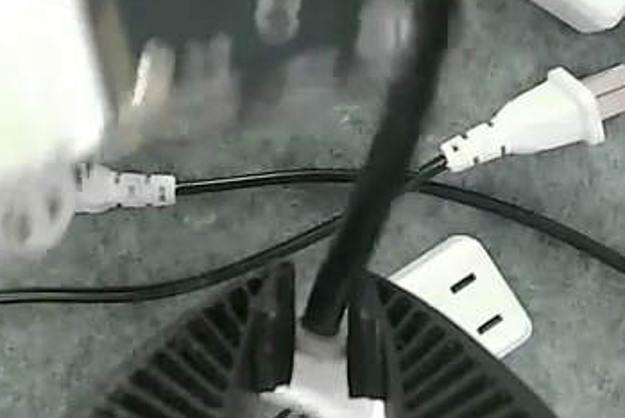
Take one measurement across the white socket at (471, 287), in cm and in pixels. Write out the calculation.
True span ≈ 3.1 cm
Opposite edges: (425, 254), (531, 330)
Apparent span = √((531 - 425)² + (330 - 254)²) = 130 px
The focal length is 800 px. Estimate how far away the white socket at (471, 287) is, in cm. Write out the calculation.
Distance from the camera = focal length · true span / apparent span = 800 · 3.1 / 130 = 19.1 cm
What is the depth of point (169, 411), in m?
0.094
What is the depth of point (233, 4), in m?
0.098
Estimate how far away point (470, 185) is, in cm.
21.6
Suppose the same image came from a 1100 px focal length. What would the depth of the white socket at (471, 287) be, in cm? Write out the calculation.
Distance from the camera = focal length · true span / apparent span = 1100 · 3.1 / 130 = 26.2 cm
